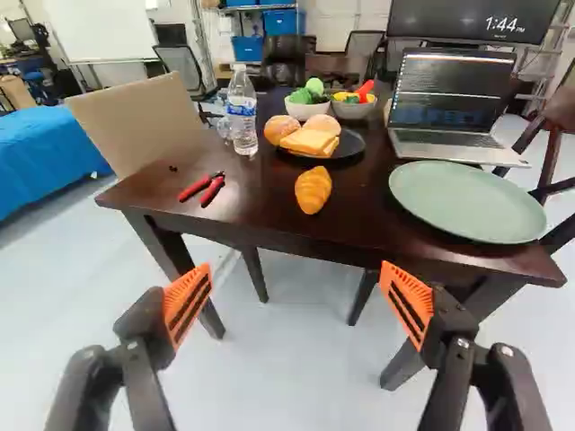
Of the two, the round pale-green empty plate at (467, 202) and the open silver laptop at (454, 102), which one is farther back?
the open silver laptop

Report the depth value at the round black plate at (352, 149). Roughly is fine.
557 millimeters

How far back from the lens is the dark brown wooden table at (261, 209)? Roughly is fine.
378 millimeters

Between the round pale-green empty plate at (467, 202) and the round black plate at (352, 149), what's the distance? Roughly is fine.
287 millimeters

